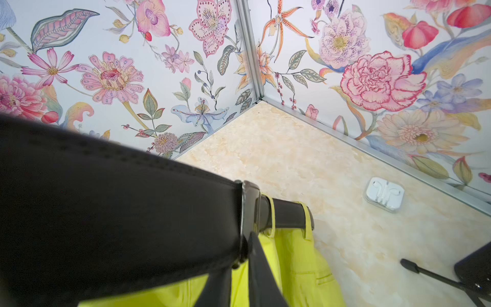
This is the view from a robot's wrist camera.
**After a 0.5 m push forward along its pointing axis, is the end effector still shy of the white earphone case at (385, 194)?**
No

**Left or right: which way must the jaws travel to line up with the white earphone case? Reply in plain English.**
Right.

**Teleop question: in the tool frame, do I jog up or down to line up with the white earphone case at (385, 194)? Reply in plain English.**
It's down.

